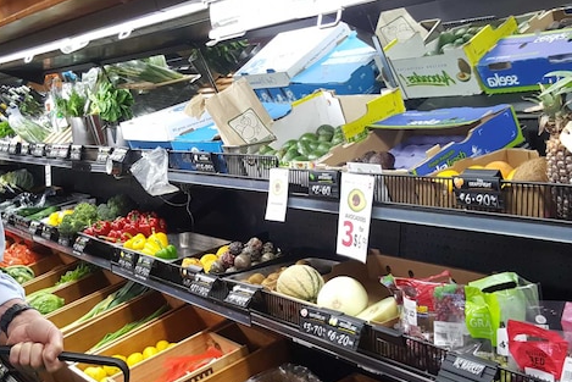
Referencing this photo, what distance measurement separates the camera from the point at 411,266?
233 cm

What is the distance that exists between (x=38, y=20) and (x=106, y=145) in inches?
24.4

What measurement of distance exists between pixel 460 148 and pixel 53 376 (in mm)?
2075

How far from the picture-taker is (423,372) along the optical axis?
5.39 ft

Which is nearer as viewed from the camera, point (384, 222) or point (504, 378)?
point (504, 378)

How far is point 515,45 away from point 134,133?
5.29 feet

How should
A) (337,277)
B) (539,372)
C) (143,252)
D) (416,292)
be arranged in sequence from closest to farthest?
(539,372)
(416,292)
(337,277)
(143,252)

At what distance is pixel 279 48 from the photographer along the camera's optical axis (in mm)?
2626

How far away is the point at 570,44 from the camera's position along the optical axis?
5.79 ft

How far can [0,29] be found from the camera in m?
3.46

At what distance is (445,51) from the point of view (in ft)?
6.65

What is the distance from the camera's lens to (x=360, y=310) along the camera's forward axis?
2.17 meters

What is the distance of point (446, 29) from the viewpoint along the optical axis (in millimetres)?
2292

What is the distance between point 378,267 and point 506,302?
809 mm

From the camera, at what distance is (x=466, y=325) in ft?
5.44

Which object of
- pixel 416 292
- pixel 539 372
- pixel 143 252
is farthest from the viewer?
pixel 143 252

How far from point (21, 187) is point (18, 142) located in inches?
44.6

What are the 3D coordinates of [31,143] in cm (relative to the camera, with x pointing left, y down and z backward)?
(145, -27, -409)

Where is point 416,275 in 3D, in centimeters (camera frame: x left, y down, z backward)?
(-40, 26, -231)

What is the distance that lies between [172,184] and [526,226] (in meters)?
2.00

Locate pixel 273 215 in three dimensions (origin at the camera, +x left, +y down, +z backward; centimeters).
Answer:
(4, 7, -206)

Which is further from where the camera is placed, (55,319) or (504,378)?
(55,319)
